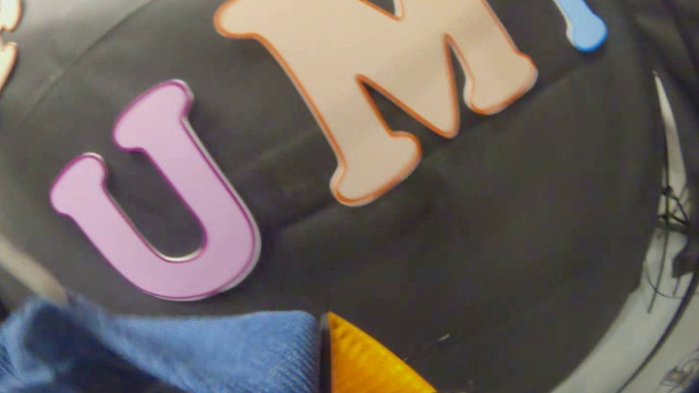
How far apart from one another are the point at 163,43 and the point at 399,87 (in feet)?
0.966

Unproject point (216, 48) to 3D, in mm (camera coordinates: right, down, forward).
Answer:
(-149, -195, 295)

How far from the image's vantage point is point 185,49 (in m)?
0.290

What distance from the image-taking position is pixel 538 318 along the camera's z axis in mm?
435

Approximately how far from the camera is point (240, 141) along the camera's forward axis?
0.331 metres

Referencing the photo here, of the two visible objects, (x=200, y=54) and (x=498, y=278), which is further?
(x=498, y=278)

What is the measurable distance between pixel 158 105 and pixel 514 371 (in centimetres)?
76.9

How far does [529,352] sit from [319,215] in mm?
505

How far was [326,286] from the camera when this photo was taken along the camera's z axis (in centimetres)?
39.1

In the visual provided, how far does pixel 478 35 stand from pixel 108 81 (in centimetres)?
49.0

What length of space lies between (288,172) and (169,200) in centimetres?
16.6

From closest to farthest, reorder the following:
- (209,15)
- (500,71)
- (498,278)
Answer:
(209,15) → (500,71) → (498,278)

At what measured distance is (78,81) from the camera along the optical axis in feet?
0.897

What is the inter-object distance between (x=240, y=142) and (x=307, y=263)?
0.188 metres

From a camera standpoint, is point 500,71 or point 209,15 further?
point 500,71

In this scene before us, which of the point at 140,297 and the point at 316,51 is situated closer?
the point at 316,51

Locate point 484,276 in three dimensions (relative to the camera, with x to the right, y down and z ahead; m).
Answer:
(0.200, 0.130, 0.409)

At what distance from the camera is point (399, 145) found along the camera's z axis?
361 millimetres

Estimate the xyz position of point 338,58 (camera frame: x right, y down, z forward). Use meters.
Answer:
(-0.008, -0.174, 0.316)

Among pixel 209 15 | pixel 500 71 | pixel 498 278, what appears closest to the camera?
pixel 209 15

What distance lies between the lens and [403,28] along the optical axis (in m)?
0.316

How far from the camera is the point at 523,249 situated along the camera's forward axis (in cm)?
41.1

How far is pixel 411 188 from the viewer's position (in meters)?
0.378
